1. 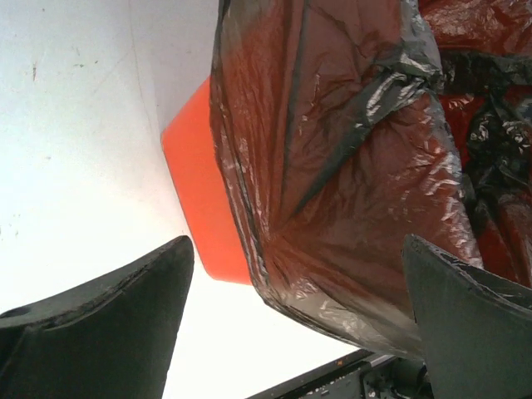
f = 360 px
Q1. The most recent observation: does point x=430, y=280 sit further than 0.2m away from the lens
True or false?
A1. False.

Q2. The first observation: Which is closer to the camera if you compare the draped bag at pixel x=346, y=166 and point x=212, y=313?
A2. The draped bag at pixel x=346, y=166 is closer.

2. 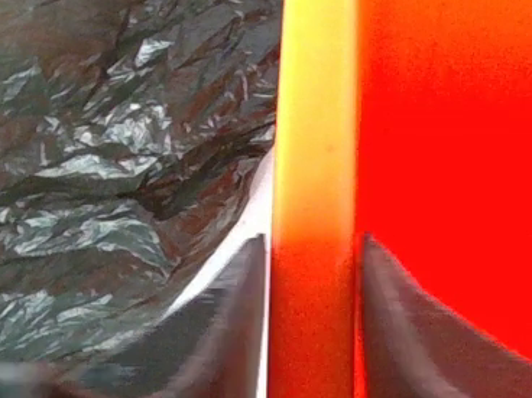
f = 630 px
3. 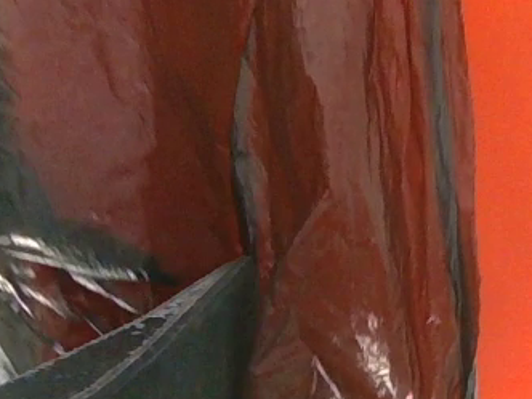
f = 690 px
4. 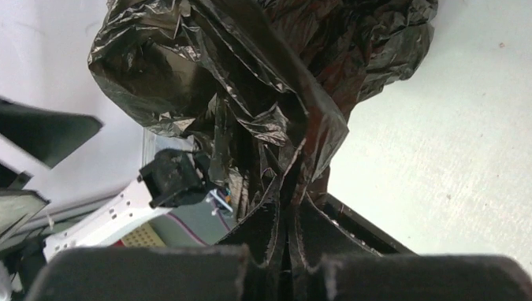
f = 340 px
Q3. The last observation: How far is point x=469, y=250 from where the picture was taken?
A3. Depth: 0.353m.

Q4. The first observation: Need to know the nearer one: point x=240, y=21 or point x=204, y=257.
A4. The nearer one is point x=240, y=21.

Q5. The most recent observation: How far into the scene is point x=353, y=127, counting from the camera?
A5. About 0.424m.

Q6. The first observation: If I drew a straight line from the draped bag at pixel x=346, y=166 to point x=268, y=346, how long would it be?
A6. ~0.416m

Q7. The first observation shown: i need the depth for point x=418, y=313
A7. Roughly 0.126m from the viewpoint.

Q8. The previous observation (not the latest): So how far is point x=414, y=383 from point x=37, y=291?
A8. I'd say 0.087m.

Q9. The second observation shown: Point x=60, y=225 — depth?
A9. Depth: 0.422m.

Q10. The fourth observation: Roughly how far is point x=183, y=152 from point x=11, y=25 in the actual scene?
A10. About 0.351m apart.

